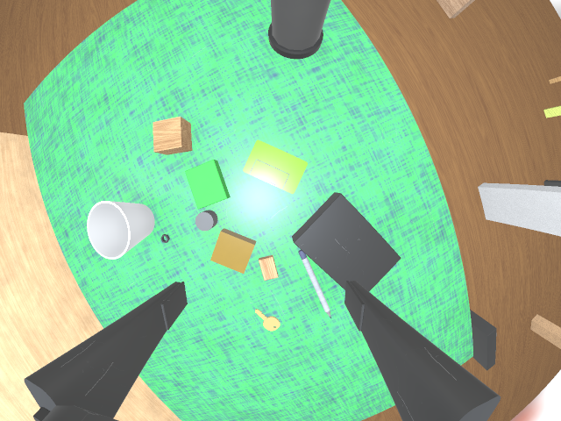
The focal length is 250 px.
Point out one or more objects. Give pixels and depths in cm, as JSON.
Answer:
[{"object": "pen", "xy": [315, 282], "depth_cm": 38.6}, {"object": "cap", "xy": [206, 220], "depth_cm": 35.5}, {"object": "card", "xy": [275, 167], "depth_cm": 37.4}, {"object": "block", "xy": [233, 250], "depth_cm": 36.3}, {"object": "box", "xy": [345, 244], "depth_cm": 34.6}, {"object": "key", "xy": [268, 321], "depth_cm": 39.9}]

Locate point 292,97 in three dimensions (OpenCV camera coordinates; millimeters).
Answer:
(18, -176, 363)

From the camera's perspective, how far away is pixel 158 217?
382mm

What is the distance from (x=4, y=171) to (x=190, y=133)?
0.582 m

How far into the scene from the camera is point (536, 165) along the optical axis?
1.198m

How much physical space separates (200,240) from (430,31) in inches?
69.57

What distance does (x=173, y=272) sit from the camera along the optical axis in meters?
0.392

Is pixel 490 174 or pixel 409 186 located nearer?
pixel 409 186

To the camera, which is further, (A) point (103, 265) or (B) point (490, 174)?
(B) point (490, 174)

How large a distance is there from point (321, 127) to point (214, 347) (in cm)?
43.0

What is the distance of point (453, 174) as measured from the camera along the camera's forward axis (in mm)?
1205

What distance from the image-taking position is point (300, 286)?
0.396 metres

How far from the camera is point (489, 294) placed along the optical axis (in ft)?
4.262

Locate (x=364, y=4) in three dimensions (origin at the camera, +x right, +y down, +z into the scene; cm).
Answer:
(50.4, -123.7, 108.8)

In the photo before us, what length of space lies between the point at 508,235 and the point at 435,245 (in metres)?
1.605

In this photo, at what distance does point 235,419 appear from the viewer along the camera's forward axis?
1.426 ft

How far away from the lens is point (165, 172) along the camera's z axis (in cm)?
37.4

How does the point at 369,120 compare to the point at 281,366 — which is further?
the point at 281,366
